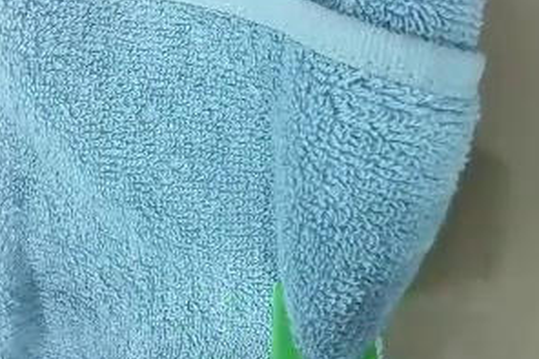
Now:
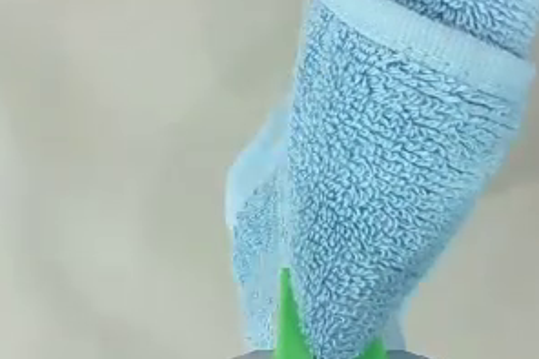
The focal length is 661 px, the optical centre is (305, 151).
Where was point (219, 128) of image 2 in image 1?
out of view
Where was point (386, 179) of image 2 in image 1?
moved
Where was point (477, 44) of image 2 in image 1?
moved
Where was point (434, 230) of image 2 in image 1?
moved
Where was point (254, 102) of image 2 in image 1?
out of view
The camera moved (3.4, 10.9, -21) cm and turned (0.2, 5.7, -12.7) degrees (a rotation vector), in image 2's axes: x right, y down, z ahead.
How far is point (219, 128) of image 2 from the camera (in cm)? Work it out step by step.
Same point in image 1: out of view, so can't triangulate
Depth by eye ≈ 39.5 cm
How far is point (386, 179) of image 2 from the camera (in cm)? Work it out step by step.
Same point in image 1: it moved, so can't triangulate
Depth by eye ≈ 11.5 cm
